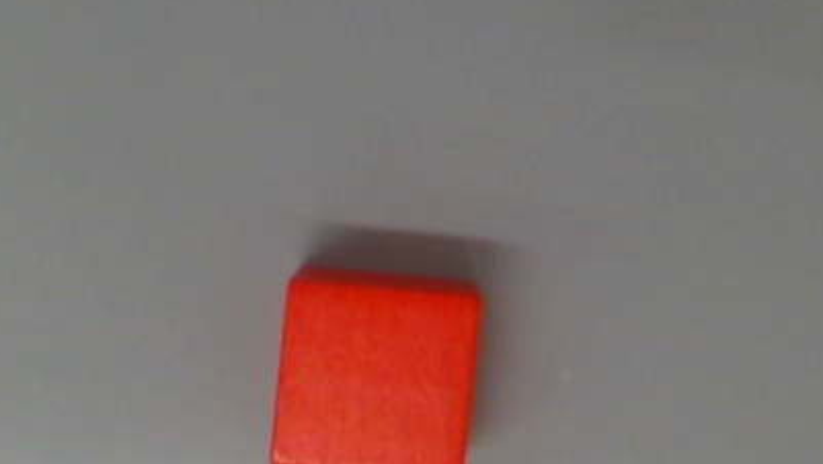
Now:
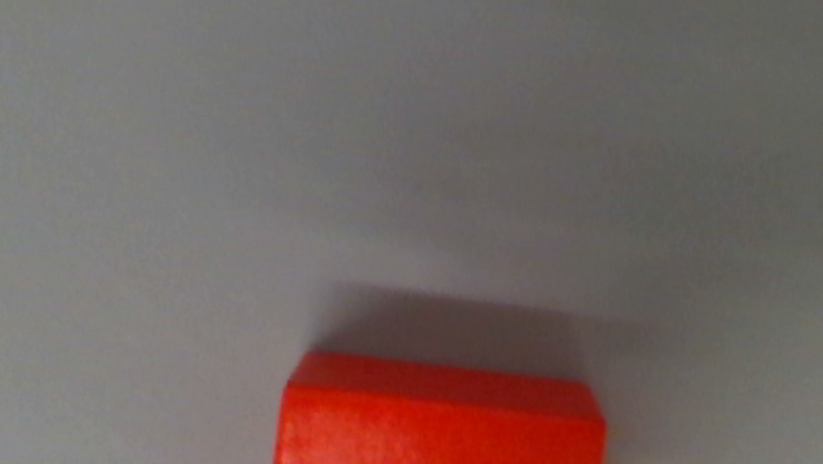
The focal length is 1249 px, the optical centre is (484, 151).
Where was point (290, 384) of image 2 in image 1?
[292, 281]
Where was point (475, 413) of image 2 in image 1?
[402, 293]
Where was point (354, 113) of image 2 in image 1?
[328, 117]
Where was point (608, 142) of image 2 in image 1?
[485, 132]
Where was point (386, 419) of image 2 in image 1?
[350, 298]
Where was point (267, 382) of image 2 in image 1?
[277, 284]
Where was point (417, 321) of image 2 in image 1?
[370, 244]
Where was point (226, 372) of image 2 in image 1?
[252, 278]
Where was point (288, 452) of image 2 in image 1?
[292, 318]
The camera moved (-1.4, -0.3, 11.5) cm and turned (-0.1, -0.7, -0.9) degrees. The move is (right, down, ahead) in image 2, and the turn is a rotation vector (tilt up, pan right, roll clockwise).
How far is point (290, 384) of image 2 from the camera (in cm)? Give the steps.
Match in image 1: (292, 281)
Lens distortion: small
Without the rotation = (292, 281) rotated by (0.1, 0.7, 0.9) degrees = (306, 276)
Shift in y = 276 - 384 = -108 px
Pixels from centre = 276 - 151 = 125 px
Depth = (focal length * move down - pixels from centre * move ahead) / shift = (1249 * (-0.3) - 125 * 11.5) / (-108) = (-374.7 - 1437.5) / (-108) = -1812.2 / (-108) = 16.8 cm
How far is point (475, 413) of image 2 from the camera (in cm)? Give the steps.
Match in image 1: (402, 293)
Lens distortion: small
Without the rotation = (402, 293) rotated by (0.1, 0.7, 0.9) degrees = (415, 290)
Shift in y = 290 - 413 = -123 px
Pixels from centre = 290 - 151 = 139 px
Depth = (focal length * move down - pixels from centre * move ahead) / shift = (1249 * (-0.3) - 139 * 11.5) / (-123) = (-374.7 - 1598.5) / (-123) = -1973.2 / (-123) = 16.0 cm
